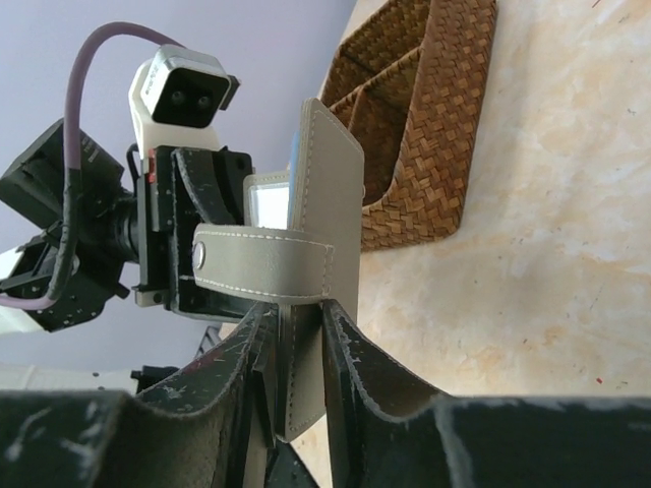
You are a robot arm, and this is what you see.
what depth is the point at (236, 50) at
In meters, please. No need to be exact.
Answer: Looks like 0.78 meters.
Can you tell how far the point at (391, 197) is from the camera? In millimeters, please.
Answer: That's 346 millimeters.
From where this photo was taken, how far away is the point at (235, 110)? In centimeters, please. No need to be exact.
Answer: The point at (235, 110) sits about 79 centimeters away.
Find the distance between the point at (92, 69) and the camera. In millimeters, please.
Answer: 683 millimeters or so.
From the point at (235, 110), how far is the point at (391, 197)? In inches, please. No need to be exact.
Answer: I get 21 inches.
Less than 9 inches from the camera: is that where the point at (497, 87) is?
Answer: no
